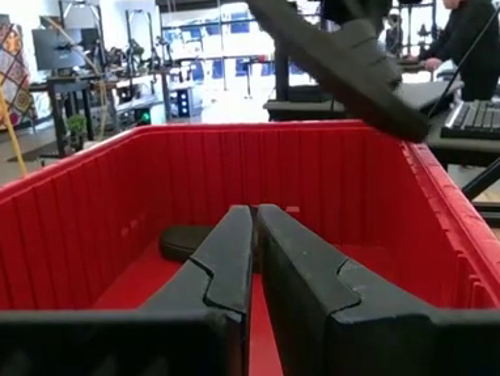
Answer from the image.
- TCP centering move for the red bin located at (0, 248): Left 213 millimeters, then down 175 millimeters
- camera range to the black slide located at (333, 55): 413 millimeters
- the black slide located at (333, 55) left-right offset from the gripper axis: Right 107 millimeters
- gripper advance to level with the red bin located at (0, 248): 248 millimeters
